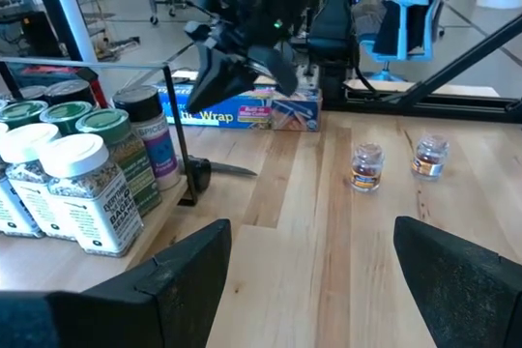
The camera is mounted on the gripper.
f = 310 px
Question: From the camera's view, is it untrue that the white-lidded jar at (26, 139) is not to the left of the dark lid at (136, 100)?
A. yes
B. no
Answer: A

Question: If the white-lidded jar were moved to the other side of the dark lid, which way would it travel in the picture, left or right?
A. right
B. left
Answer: A

